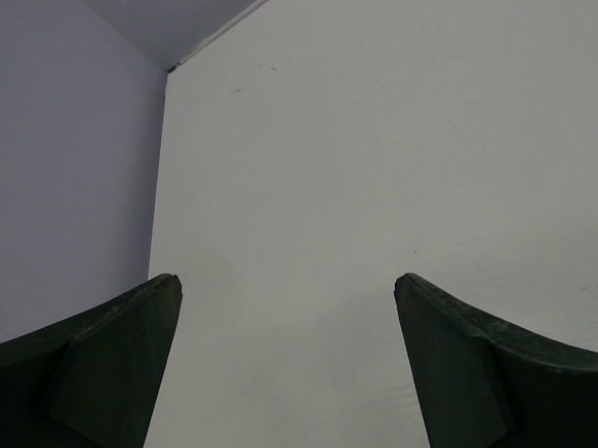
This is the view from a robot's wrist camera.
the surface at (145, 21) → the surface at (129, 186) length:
25.7 centimetres
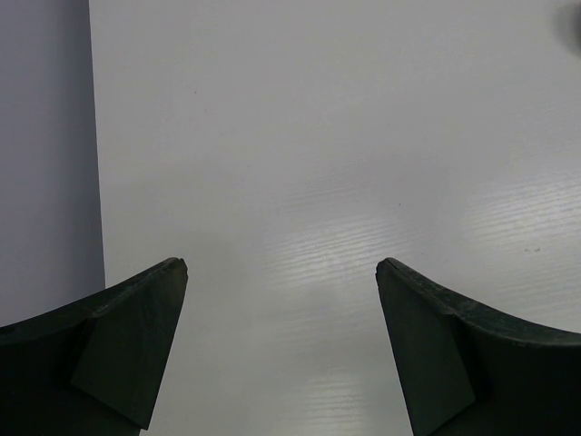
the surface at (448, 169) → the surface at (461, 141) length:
2.5 centimetres
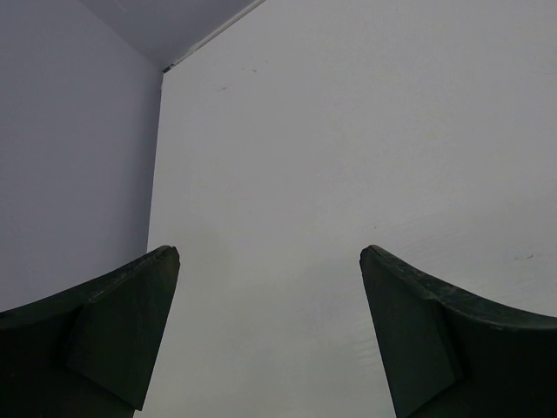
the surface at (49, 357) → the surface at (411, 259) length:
22.6 centimetres
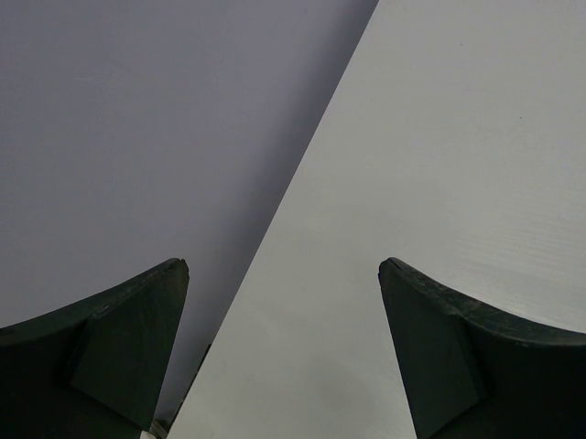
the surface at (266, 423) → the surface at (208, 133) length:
24.8 centimetres
